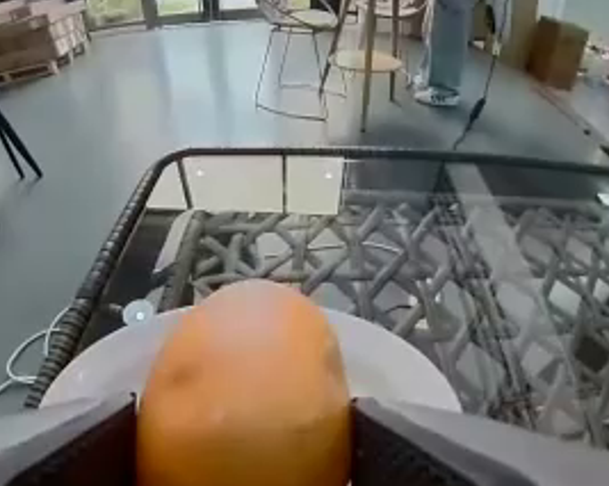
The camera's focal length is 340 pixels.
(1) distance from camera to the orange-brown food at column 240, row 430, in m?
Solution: 0.08
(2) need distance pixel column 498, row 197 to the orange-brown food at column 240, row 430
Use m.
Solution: 0.27
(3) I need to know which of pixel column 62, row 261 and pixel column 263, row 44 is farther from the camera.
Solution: pixel column 263, row 44
